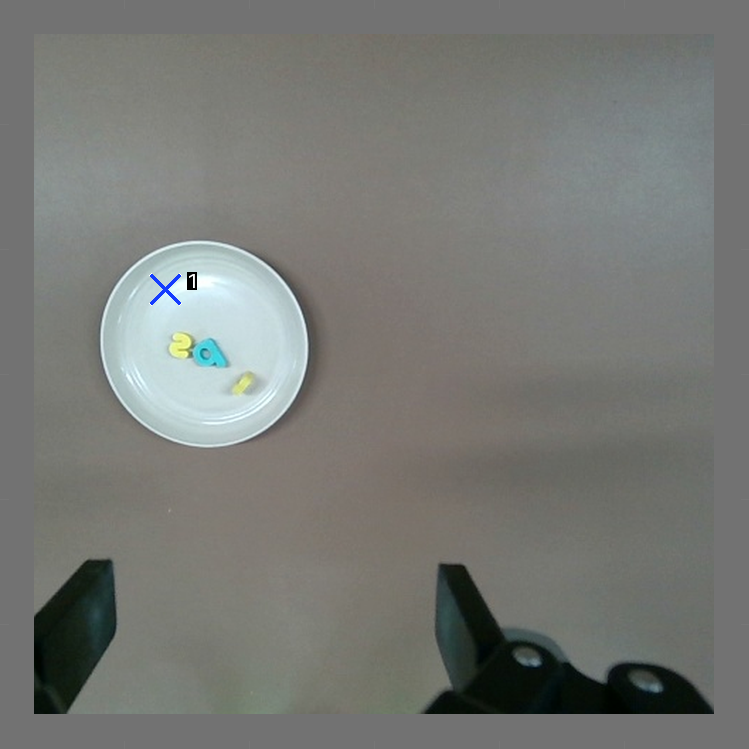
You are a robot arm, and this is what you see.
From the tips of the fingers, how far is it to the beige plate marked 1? 42 centimeters
